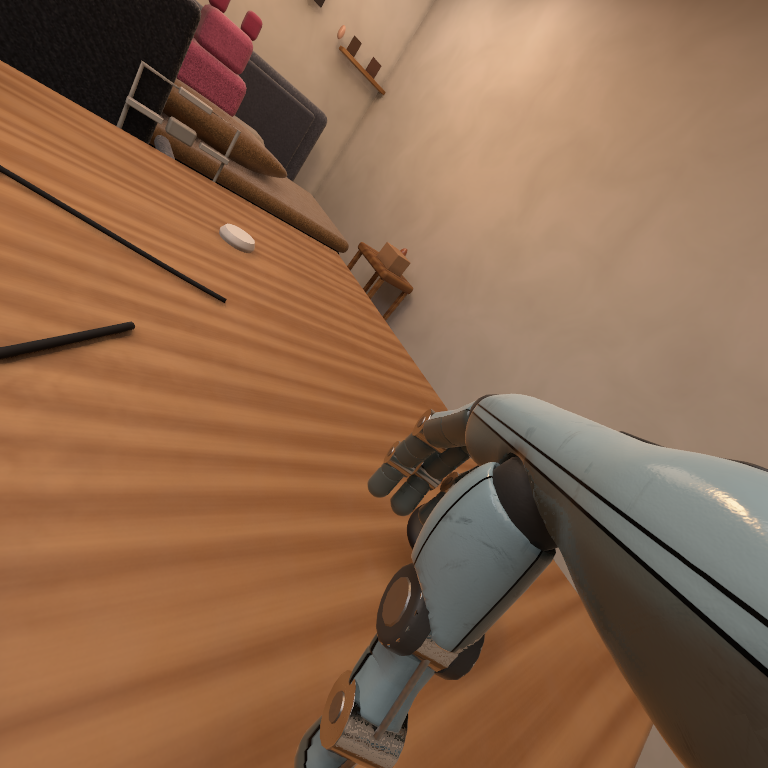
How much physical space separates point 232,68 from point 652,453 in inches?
114.16

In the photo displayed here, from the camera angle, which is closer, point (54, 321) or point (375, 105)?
point (54, 321)

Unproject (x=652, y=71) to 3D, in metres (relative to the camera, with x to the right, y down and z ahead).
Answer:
(1.358, -1.580, 2.005)

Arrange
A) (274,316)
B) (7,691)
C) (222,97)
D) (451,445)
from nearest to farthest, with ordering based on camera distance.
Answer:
(451,445), (7,691), (274,316), (222,97)

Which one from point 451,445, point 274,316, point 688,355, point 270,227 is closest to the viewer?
point 451,445

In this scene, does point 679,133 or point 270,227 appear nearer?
point 270,227

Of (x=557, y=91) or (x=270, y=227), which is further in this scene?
(x=557, y=91)

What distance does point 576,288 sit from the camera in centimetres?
205.3

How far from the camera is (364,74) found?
3.356m

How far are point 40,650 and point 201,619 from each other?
0.365 feet

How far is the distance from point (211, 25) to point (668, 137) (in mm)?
2349

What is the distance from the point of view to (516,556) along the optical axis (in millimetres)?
96

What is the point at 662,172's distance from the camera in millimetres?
1884

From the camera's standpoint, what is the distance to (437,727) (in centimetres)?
42.2

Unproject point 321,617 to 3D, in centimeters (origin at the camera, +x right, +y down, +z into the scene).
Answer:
(-6.7, 25.2, 42.8)

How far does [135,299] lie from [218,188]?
841 mm

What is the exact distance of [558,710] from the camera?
554mm

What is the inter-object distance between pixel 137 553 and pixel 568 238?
7.696 ft

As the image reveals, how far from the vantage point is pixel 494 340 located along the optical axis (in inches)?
91.17

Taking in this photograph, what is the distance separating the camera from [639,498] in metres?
0.065

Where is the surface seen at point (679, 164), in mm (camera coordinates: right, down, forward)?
(1373, -1020, 1842)

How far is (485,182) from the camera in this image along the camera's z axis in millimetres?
2583

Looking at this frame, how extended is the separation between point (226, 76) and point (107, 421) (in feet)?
8.290
